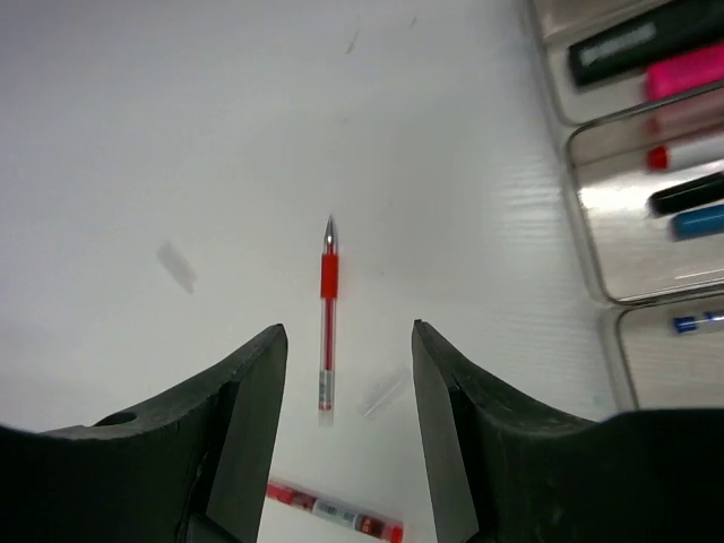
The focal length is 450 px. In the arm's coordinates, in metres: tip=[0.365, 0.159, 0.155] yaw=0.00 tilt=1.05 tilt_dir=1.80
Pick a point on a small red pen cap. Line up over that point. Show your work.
Small red pen cap: pixel (657, 158)
Where the gripper would land: (437, 333)
Offset right in the picture ≈ 0.119 m
Offset up in the picture ≈ 0.085 m
Picture right, in the arm's axes = (cos(yaw), sin(yaw)) = (cos(0.00), sin(0.00)) = (1.000, 0.000)
Picture up, in the arm's axes = (-sin(yaw), cos(yaw)) = (0.000, 1.000)
Move = offset right * picture right + offset up * picture up = 0.119 * (1.000, 0.000) + 0.085 * (0.000, 1.000) = (0.119, 0.085) m
Goal = tip + move = (0.365, 0.159) + (0.119, 0.085) = (0.484, 0.244) m
Length of the move = sqrt(0.119^2 + 0.085^2) = 0.146 m
Already lined up (within 0.02 m)? 0.146 >= 0.02, so no
